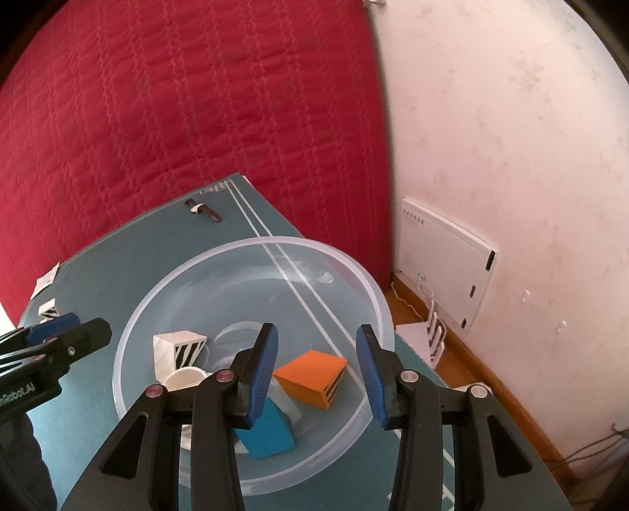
Input: How much deeper does pixel (438,286) sit in the image than pixel (149,354)?
Output: 24.4 inches
Input: Estimate depth: pixel (154,318).
Output: 7.8 inches
Input: How much distance separates the camera from pixel (366,310)?
Output: 6.9 inches
Input: What's the depth of pixel (512,198) in this frame?
Output: 16.5 inches
Input: For my depth test, please say which of pixel (381,248) and pixel (417,167) is the farther object.
Output: pixel (381,248)
Input: Give an estimate of the distance between pixel (512,198) and pixel (417,167).
Output: 13.5 inches
